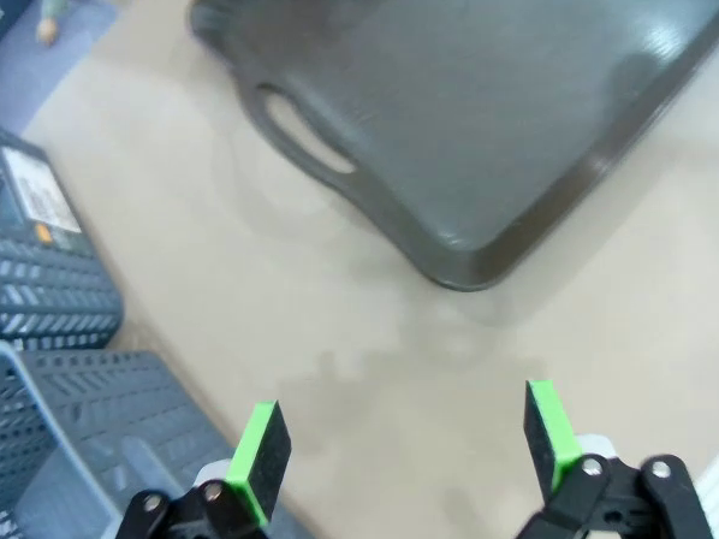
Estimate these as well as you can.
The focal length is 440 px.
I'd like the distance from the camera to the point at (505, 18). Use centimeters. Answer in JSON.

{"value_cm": 24.9}

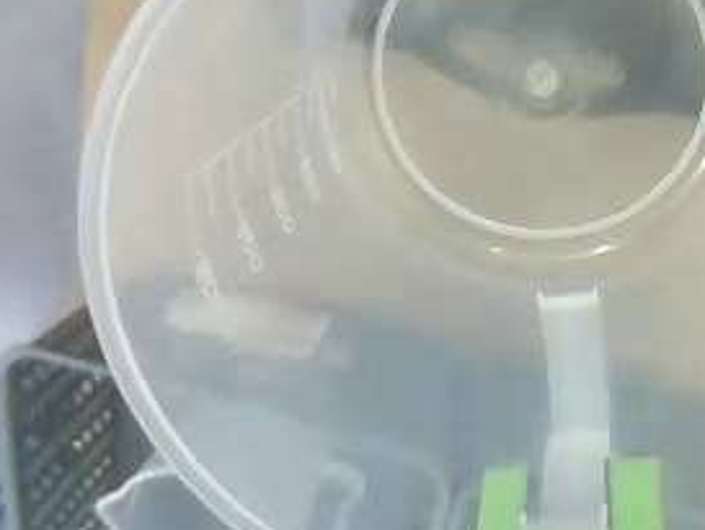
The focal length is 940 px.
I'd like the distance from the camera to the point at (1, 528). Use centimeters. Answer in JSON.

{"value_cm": 150.9}

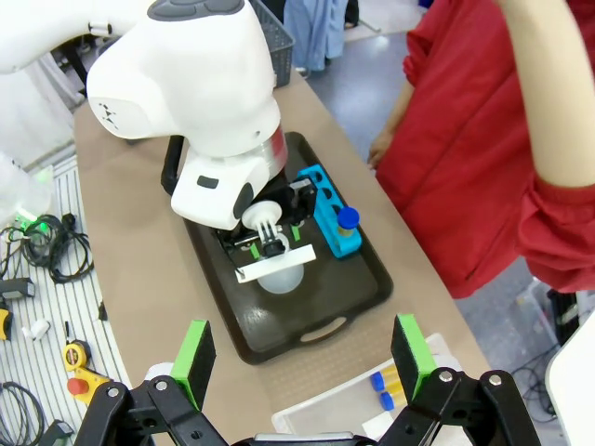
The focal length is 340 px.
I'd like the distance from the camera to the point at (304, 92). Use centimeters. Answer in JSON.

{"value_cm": 76.9}

